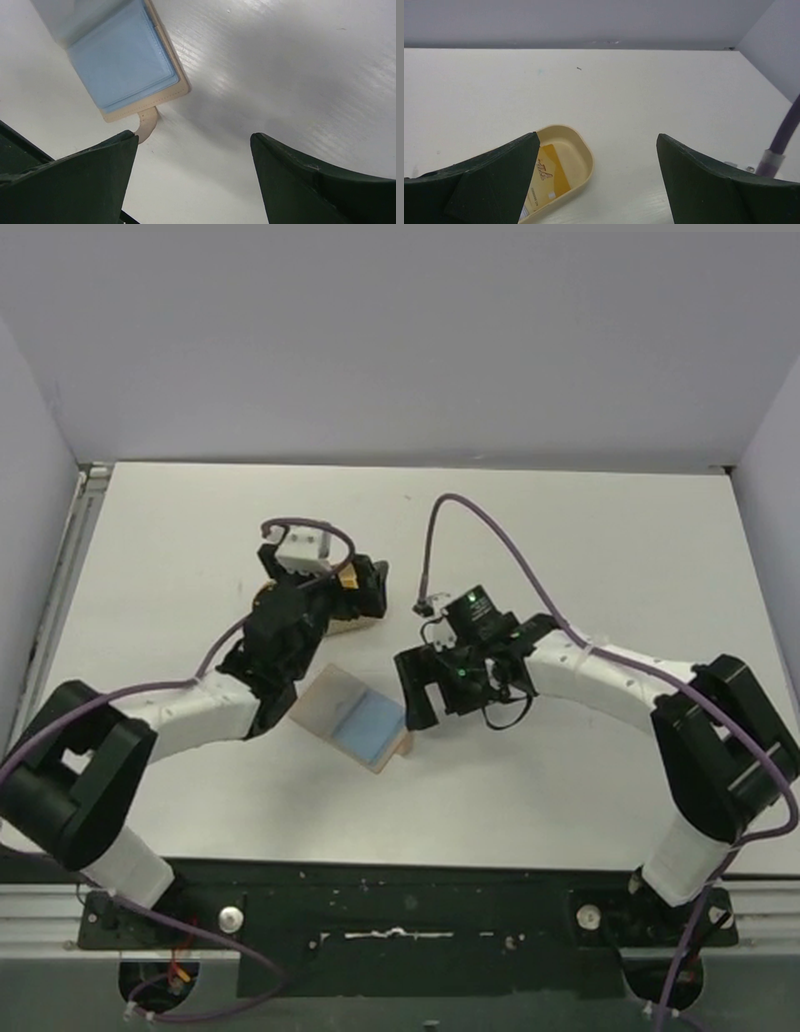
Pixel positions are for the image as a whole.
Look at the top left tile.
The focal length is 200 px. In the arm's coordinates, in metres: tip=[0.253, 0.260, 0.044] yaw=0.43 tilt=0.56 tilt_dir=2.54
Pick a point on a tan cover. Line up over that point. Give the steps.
Tan cover: pixel (181, 75)
Spot straight below the gripper: (205, 117)
Gap right in the picture ≈ -0.022 m
Gap up in the picture ≈ 0.036 m
Picture right, in the arm's axes = (cos(yaw), sin(yaw)) = (cos(0.43), sin(0.43)) = (0.909, 0.417)
Picture up, in the arm's axes = (-sin(yaw), cos(yaw)) = (-0.417, 0.909)
Move = gap right × picture right + gap up × picture up = -0.022 × (0.909, 0.417) + 0.036 × (-0.417, 0.909) = (-0.035, 0.024) m
New position = tip + move = (0.253, 0.260) + (-0.035, 0.024) = (0.218, 0.284) m
Distance to move = √((-0.035)² + 0.024²) = 0.042 m
Lined up before the move (within 0.02 m)? 0.042 ≥ 0.02, so no
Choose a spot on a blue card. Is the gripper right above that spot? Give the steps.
Blue card: pixel (122, 60)
Spot straight below the gripper: (205, 117)
Gap right in the picture ≈ -0.076 m
Gap up in the picture ≈ 0.046 m
Picture right, in the arm's axes = (cos(yaw), sin(yaw)) = (cos(0.43), sin(0.43)) = (0.909, 0.417)
Picture up, in the arm's axes = (-sin(yaw), cos(yaw)) = (-0.417, 0.909)
Move = gap right × picture right + gap up × picture up = -0.076 × (0.909, 0.417) + 0.046 × (-0.417, 0.909) = (-0.088, 0.010) m
New position = tip + move = (0.253, 0.260) + (-0.088, 0.010) = (0.165, 0.270) m
Distance to move = √((-0.088)² + 0.010²) = 0.089 m
Lined up (within 0.02 m)? 0.089 ≥ 0.02, so no
